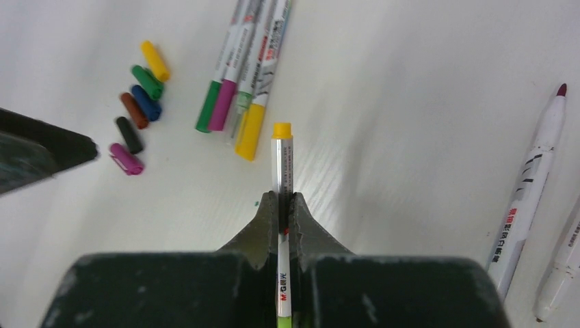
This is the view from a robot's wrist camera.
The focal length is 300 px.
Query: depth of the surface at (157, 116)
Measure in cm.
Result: Around 26.0 centimetres.
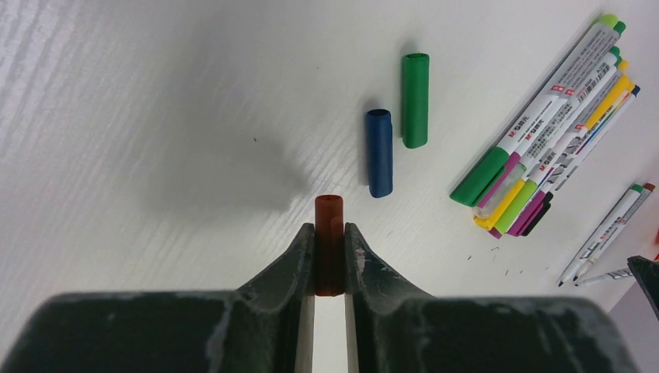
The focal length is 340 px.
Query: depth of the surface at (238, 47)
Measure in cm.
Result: Around 11.4 centimetres.
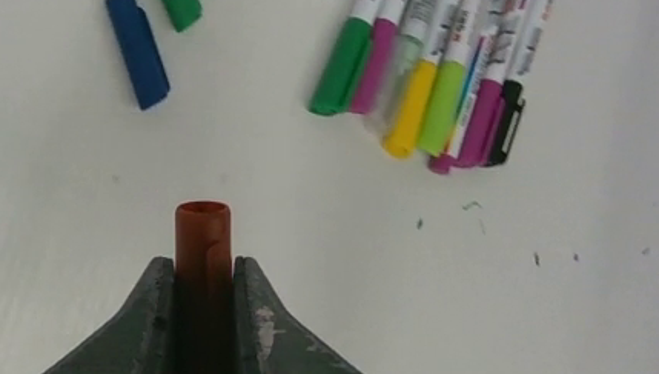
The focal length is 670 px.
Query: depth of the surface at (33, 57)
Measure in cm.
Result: Around 21.7 centimetres.
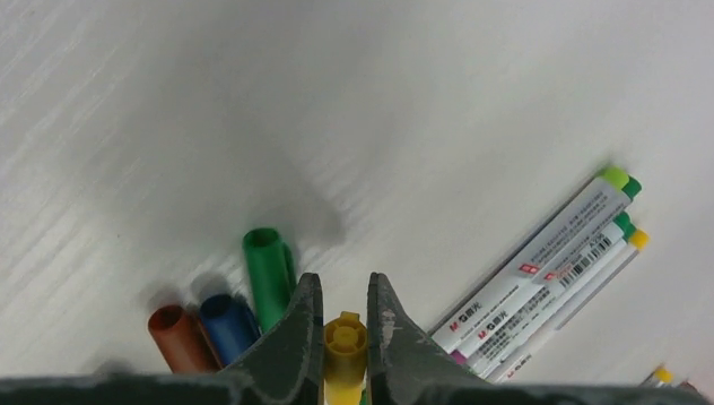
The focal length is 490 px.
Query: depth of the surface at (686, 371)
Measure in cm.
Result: Around 36.0 centimetres.
